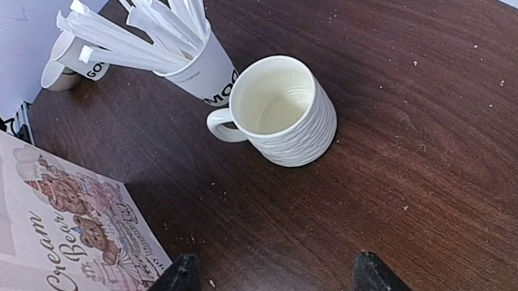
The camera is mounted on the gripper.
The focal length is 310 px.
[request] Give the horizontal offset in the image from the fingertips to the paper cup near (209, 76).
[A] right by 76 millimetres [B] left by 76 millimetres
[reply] B
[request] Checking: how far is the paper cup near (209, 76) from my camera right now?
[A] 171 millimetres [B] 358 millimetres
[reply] B
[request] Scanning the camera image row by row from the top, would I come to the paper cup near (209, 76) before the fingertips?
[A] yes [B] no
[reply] A
